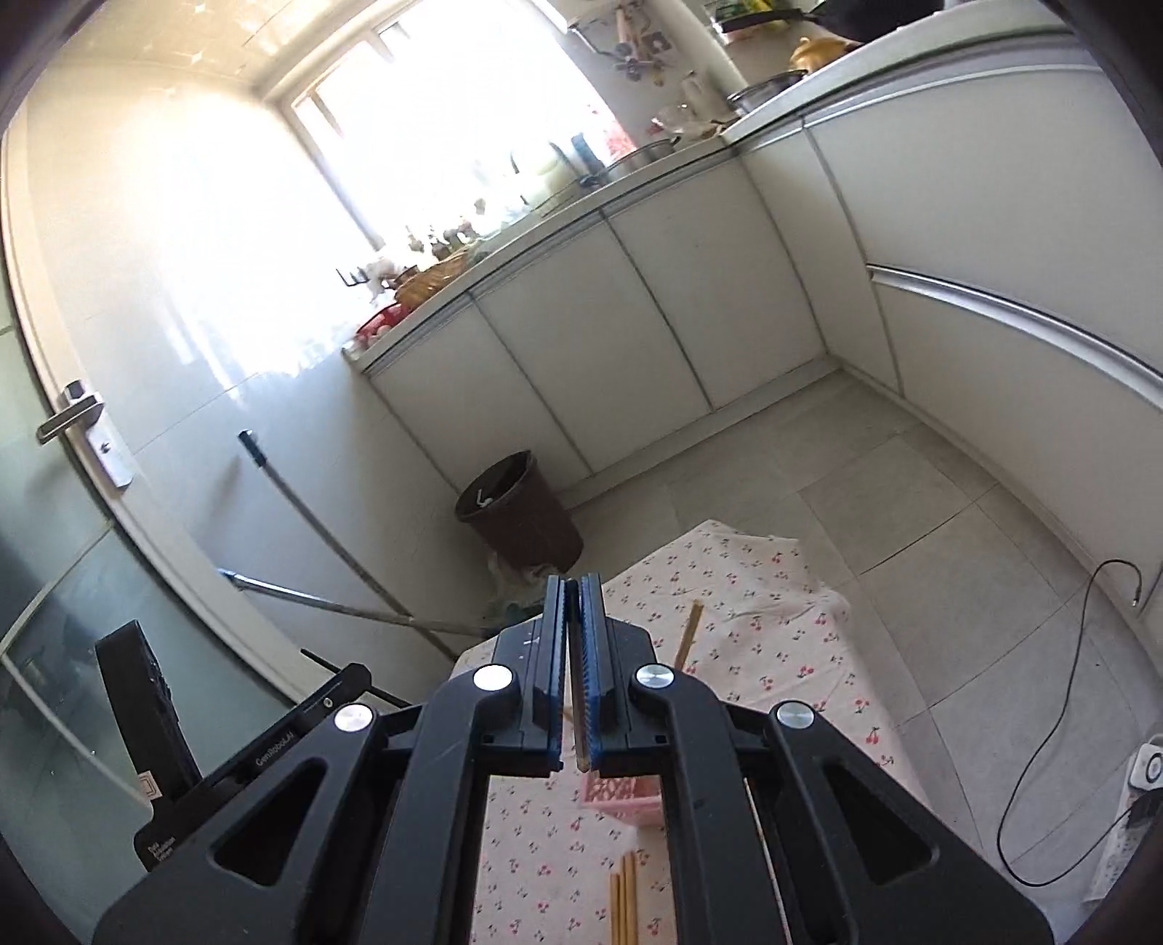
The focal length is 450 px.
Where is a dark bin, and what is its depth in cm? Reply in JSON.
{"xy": [510, 507], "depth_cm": 107.7}
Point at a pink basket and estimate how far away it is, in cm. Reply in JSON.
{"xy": [627, 799], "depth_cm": 28.2}
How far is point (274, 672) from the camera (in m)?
0.473
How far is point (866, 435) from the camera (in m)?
0.926
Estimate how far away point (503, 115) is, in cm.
126.8
